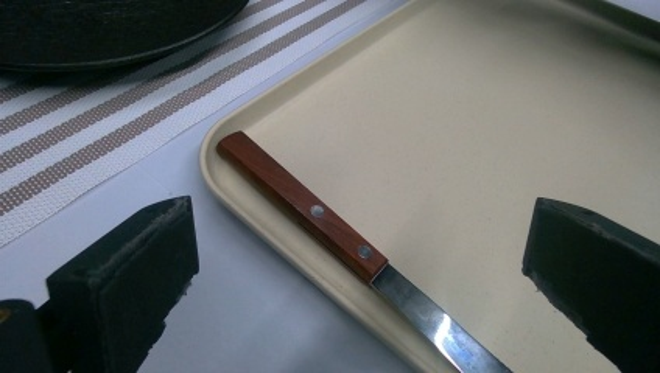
If the brown wooden handle at (238, 149) and the knife at (466, 353) were swept leftward together in the camera's view, which of the knife at (466, 353) or the brown wooden handle at (238, 149) would be at the back, liable to be bumped from behind?
the knife
Suppose the image is mirrored top-to-bottom; is the brown wooden handle at (238, 149) then positioned lower in it than the knife at (466, 353)?
yes
If a sheet were pulled sideways across the picture so it covered the brown wooden handle at (238, 149) before the knife at (466, 353), which side would it come from, right or left?
left
With pixel rows counted downward from the top edge, which has the smaller row number, the brown wooden handle at (238, 149) or the knife at (466, 353)?
the brown wooden handle
Should the camera swing left or right to carry the striped placemat at (86, 120) away from the centre of the view?
right
